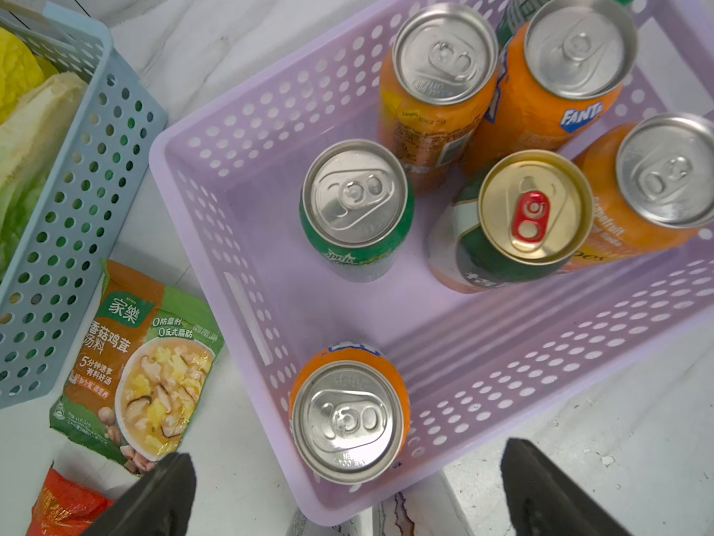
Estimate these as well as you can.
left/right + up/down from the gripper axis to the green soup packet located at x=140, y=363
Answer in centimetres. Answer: You'd move 16 centimetres to the left and 10 centimetres down.
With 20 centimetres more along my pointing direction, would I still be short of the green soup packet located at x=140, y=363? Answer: No.
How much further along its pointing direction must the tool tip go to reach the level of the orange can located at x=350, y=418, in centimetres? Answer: Approximately 5 centimetres.
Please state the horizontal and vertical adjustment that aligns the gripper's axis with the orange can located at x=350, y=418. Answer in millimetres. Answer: To center the orange can located at x=350, y=418 on the tool axis, the gripper moves 10 millimetres to the right and 40 millimetres down.
